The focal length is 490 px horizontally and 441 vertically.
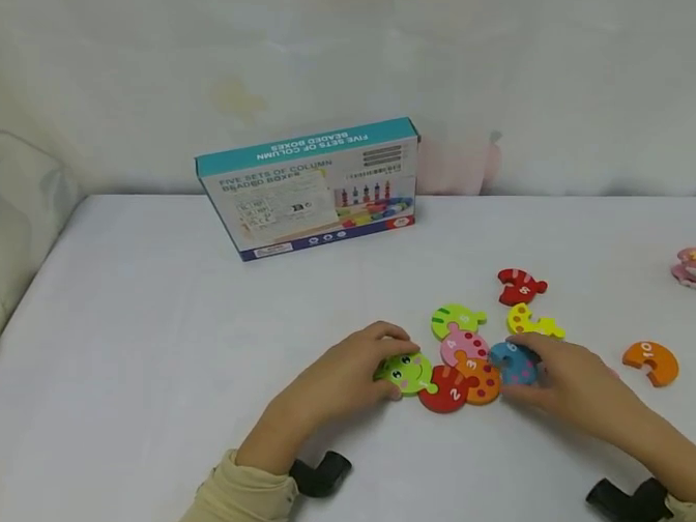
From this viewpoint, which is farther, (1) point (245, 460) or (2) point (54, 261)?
(2) point (54, 261)

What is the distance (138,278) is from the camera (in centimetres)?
62.6

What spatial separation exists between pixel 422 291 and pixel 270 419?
244 millimetres

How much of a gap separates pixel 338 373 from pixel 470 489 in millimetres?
163

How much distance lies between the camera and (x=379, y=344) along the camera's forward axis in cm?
46.7

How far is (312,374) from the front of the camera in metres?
0.436

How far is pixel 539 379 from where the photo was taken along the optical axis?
18.89 inches

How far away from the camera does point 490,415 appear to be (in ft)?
1.553

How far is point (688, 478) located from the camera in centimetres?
33.2

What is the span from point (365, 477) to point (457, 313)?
0.678 ft

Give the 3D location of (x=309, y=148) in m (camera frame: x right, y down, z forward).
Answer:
(-0.038, -0.125, 0.490)

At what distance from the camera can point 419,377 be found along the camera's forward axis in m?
0.493

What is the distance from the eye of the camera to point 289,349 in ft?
1.824

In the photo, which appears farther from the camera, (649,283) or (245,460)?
(649,283)

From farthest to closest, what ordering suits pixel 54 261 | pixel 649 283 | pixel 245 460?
pixel 54 261
pixel 649 283
pixel 245 460

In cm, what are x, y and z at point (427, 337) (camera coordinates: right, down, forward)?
(8.6, 9.1, 52.2)

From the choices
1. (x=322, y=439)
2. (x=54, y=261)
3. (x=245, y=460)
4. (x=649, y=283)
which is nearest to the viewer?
(x=245, y=460)

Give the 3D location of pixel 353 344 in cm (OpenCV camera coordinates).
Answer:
(0.6, 8.7, 46.1)

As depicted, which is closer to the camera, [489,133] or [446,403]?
[446,403]

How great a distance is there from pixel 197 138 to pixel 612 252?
1.760 feet

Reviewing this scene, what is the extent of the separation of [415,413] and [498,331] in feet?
0.439

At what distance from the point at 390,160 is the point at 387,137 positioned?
29 mm

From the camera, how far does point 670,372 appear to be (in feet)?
1.551
